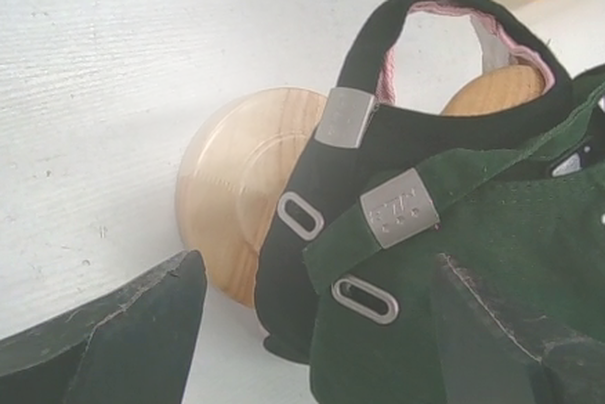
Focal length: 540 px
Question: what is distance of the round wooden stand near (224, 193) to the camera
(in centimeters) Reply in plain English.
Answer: The estimated depth of the round wooden stand near (224, 193) from the camera is 34.1 cm.

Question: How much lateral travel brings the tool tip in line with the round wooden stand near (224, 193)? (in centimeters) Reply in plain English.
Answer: The side offset from the fingertips to the round wooden stand near (224, 193) works out to 6.5 cm to the left.

